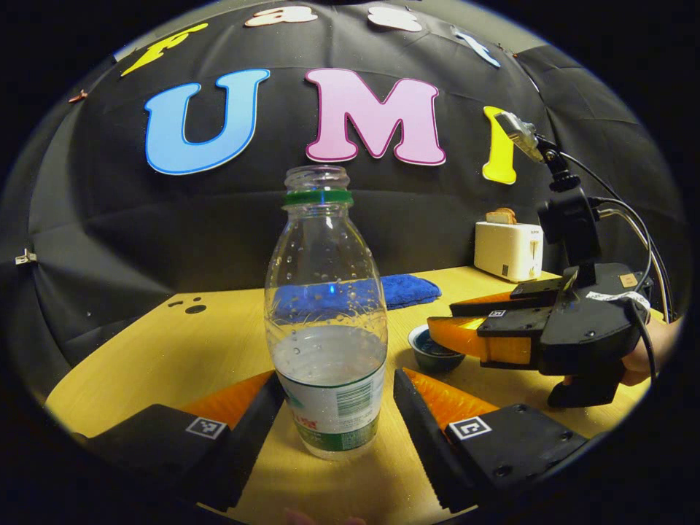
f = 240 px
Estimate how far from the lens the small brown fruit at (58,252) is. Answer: There isn't a small brown fruit in this view.
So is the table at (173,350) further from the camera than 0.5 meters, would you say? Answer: no
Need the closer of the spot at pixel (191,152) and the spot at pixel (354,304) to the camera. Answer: the spot at pixel (354,304)
